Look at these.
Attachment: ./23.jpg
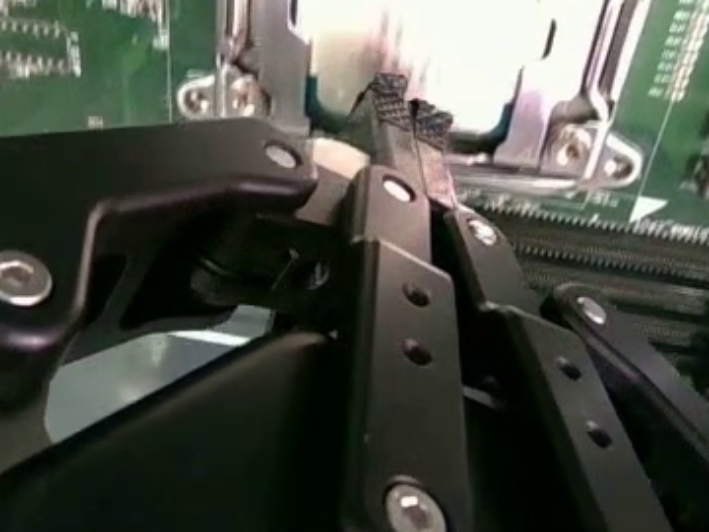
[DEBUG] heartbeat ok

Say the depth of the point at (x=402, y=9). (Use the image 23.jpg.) The camera is 147 mm from the point at (x=402, y=9).
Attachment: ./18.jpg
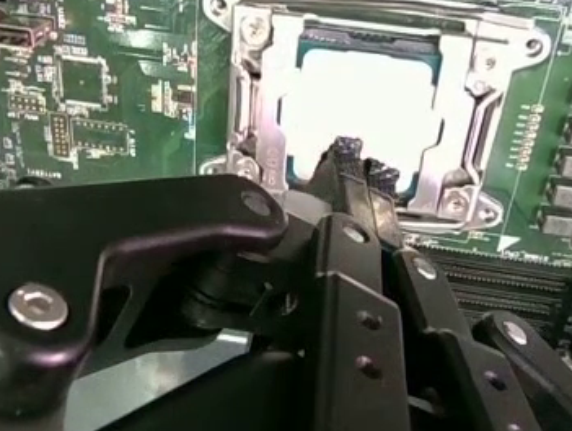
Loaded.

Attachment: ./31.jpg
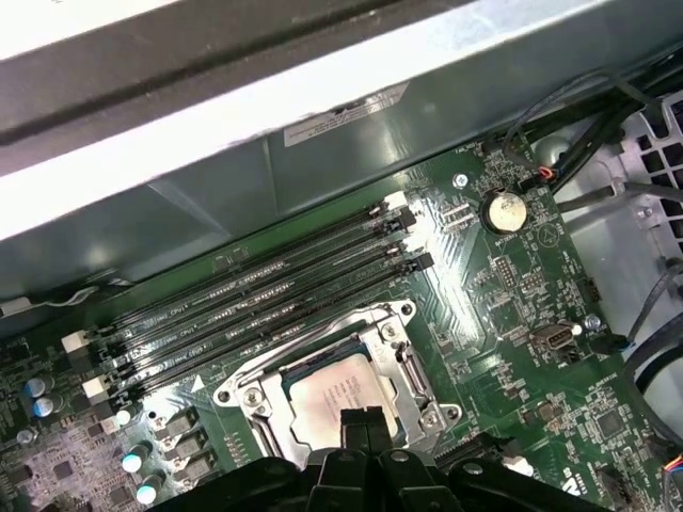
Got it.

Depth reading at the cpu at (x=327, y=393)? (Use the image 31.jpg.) Roughly 191 mm.
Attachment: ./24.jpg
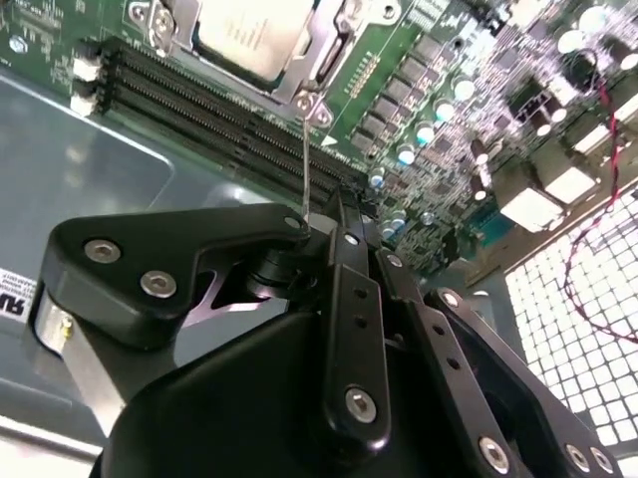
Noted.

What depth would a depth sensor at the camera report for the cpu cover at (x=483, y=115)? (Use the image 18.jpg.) 196 mm.
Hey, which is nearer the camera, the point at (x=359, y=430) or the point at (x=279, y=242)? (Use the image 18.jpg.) The nearer one is the point at (x=359, y=430).
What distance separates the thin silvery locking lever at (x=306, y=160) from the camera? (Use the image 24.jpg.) Its depth is about 208 mm.
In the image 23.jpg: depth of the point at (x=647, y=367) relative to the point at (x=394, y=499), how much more Something like 48 mm.
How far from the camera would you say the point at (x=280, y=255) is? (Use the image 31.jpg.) Roughly 197 mm from the viewpoint.
